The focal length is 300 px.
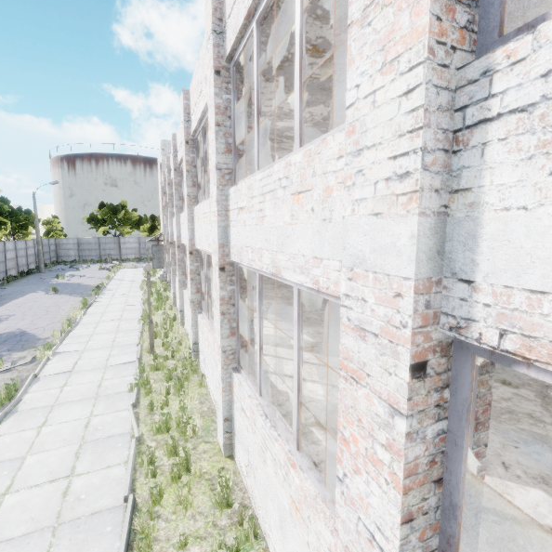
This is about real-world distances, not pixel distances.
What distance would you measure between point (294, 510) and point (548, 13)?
4537mm

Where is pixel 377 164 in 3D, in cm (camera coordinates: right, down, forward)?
(57, -63, 166)

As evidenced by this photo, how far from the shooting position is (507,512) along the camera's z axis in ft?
12.4

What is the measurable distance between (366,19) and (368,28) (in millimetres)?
57

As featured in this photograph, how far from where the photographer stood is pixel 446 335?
5.37 ft

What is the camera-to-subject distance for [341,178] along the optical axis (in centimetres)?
229

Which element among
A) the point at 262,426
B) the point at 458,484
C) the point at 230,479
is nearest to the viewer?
the point at 458,484

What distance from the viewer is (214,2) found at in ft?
16.3

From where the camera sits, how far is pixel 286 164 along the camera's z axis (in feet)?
10.3

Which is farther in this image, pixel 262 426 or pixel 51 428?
pixel 51 428

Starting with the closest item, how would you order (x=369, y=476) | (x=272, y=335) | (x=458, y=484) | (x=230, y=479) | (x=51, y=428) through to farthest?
(x=458, y=484)
(x=369, y=476)
(x=230, y=479)
(x=51, y=428)
(x=272, y=335)

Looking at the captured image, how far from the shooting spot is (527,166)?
1.19 meters

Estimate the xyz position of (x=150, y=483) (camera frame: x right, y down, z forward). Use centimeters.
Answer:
(-234, 385, 557)

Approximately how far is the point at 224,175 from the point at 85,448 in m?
6.49

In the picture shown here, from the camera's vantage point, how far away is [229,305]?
19.1 ft

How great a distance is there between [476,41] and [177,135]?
13707 mm

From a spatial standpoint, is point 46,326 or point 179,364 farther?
point 46,326

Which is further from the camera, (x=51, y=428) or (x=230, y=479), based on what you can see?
(x=51, y=428)

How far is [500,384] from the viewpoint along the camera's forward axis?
22.5 ft

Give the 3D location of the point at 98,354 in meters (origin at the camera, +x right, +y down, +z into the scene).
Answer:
(-6.78, 2.98, 11.25)

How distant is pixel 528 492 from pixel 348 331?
4.31m

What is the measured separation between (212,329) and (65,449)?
402cm

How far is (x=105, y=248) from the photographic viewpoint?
46768 millimetres
